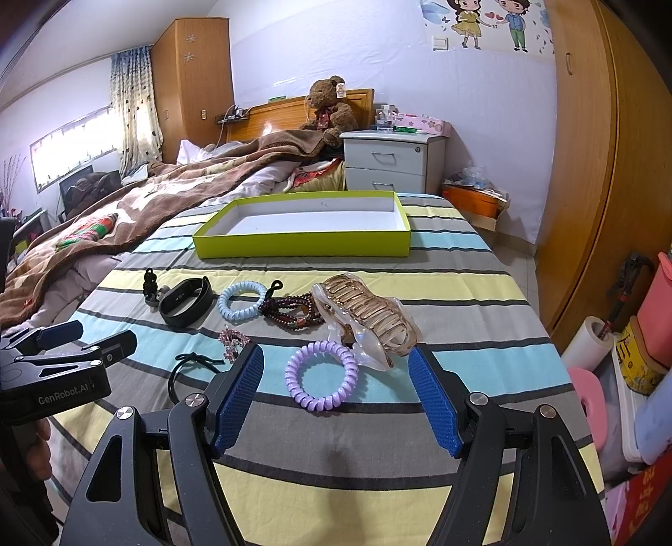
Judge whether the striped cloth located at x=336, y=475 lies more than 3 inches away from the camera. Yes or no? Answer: Yes
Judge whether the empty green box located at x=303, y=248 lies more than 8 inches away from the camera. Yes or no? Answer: Yes
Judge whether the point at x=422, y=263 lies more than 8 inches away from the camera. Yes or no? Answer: Yes
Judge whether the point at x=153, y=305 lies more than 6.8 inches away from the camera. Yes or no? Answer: Yes
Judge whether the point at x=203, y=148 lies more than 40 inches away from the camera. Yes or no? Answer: Yes
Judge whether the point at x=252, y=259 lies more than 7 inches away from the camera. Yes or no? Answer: Yes
